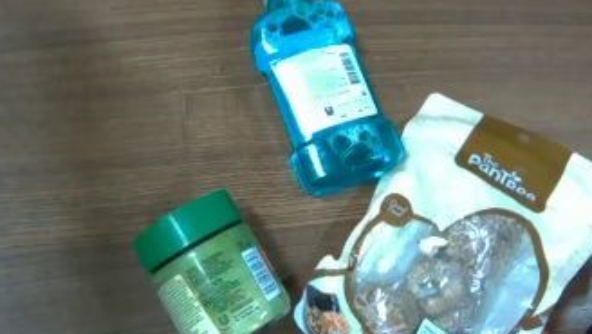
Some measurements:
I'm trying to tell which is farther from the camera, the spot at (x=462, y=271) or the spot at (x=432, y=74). spot at (x=432, y=74)
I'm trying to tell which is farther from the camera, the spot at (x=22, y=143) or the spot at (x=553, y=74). spot at (x=553, y=74)
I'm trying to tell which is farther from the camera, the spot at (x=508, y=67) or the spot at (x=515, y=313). spot at (x=508, y=67)
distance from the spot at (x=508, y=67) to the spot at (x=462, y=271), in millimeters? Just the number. 188
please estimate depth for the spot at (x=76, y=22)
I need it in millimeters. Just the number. 417
